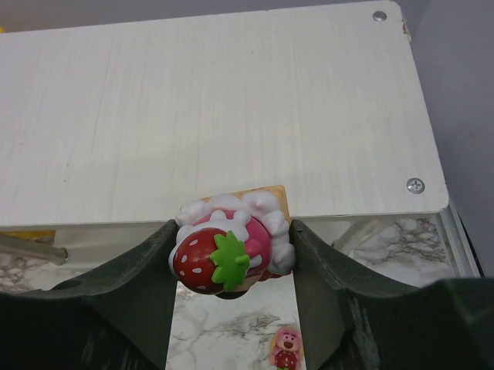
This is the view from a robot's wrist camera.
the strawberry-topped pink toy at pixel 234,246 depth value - 11 centimeters
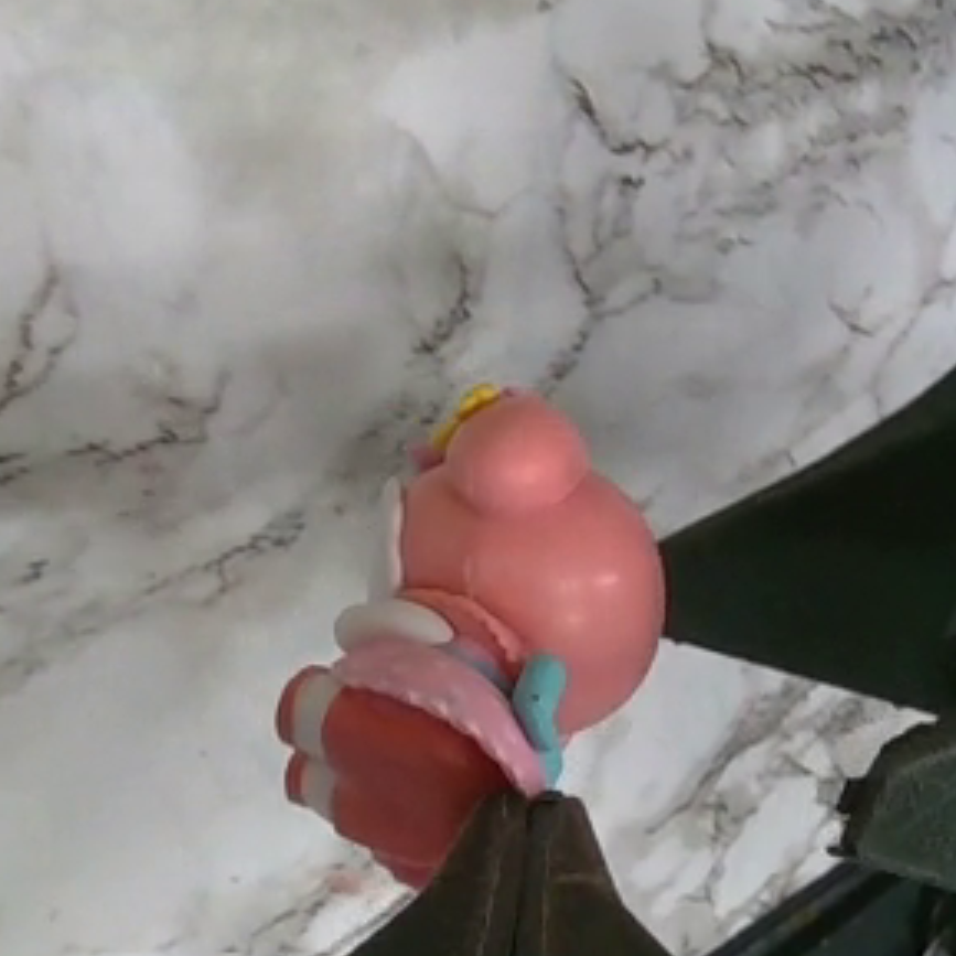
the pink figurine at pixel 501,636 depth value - 15 centimeters
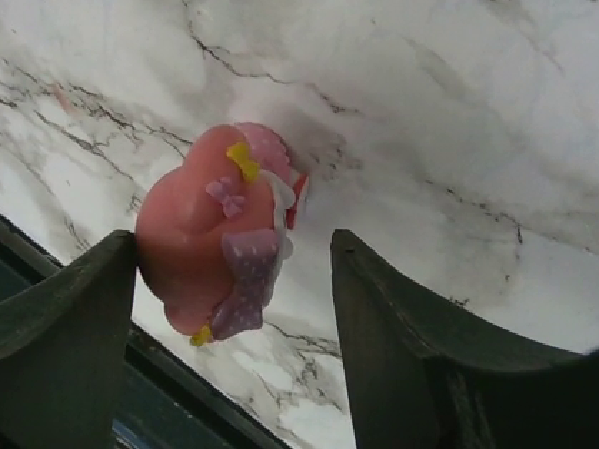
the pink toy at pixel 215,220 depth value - 13 centimeters
